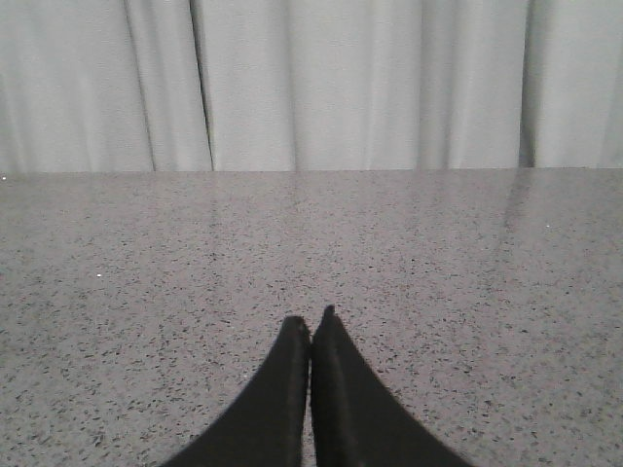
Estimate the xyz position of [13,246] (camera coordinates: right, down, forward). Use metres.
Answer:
(-0.246, 0.027, 0.398)

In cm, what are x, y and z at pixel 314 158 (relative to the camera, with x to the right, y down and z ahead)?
(0.3, -7.4, 62.8)

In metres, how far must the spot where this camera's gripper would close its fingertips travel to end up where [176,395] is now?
0.149

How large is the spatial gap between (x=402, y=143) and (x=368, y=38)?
13.3cm

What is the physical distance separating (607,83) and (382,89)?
274mm

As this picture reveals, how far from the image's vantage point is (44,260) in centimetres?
37.5

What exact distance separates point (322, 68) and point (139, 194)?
262 mm

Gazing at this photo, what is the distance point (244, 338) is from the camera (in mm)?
281

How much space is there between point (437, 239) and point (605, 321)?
143 millimetres

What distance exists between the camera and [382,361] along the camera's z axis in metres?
0.262

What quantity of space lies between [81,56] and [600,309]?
0.554m

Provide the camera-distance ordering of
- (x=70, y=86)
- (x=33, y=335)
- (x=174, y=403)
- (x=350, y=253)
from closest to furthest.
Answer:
(x=174, y=403)
(x=33, y=335)
(x=350, y=253)
(x=70, y=86)

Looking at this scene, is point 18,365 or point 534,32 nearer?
point 18,365

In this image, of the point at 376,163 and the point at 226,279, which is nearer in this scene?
the point at 226,279

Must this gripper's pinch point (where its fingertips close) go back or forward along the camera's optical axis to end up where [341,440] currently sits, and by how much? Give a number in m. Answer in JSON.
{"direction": "back", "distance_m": 0.049}

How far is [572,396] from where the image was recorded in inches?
9.43

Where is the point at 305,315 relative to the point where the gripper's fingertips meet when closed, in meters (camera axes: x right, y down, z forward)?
(-0.004, 0.031, 0.186)

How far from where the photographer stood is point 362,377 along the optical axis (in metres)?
0.085

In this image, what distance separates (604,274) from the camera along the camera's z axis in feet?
1.176

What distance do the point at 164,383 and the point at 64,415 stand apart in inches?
1.80

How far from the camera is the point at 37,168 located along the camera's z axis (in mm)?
593

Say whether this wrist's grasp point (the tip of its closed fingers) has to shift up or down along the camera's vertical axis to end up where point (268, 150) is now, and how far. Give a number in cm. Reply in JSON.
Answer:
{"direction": "up", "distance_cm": 11.3}

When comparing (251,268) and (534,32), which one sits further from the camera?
(534,32)

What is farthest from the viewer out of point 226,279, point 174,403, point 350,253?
point 350,253

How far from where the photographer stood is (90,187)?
0.545m

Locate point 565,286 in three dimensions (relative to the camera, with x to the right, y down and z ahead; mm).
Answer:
(178, 51, 341)

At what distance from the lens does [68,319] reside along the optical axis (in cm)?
30.0
